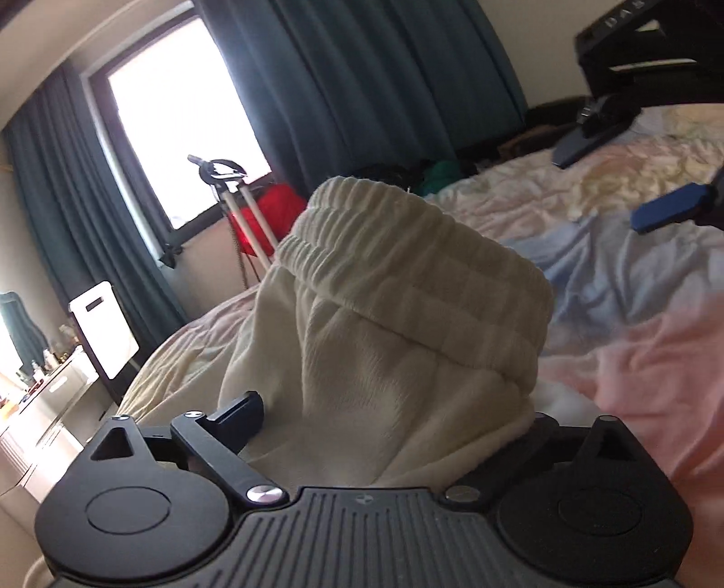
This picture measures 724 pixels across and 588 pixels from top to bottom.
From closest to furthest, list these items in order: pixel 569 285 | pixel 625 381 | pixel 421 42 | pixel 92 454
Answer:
pixel 92 454
pixel 625 381
pixel 569 285
pixel 421 42

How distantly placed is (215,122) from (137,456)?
6.460ft

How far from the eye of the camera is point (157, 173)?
1.569 meters

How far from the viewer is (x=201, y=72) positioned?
4.505 feet

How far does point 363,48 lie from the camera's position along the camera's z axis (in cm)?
136.3

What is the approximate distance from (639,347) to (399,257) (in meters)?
0.197

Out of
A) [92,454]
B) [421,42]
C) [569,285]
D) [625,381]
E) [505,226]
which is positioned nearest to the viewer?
[92,454]

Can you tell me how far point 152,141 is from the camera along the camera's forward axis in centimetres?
148.8

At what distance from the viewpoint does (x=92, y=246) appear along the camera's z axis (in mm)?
1459

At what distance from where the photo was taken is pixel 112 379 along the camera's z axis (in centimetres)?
110.1

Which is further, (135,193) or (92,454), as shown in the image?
(135,193)

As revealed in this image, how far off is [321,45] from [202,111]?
0.737m

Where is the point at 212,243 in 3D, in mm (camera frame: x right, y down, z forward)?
(-829, -395, 1681)

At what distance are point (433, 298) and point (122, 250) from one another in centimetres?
197.9

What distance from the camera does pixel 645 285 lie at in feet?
0.704

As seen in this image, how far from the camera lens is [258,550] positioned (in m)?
0.045

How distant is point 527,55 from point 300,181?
61.48 inches

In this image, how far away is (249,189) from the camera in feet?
4.291

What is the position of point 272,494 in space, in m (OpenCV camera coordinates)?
(-0.019, 0.037, 0.062)

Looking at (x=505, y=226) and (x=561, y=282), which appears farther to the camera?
(x=505, y=226)

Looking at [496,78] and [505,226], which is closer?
[505,226]

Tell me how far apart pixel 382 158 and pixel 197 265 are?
115.5cm

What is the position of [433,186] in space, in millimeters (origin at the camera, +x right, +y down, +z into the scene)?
(267, -508, 1242)
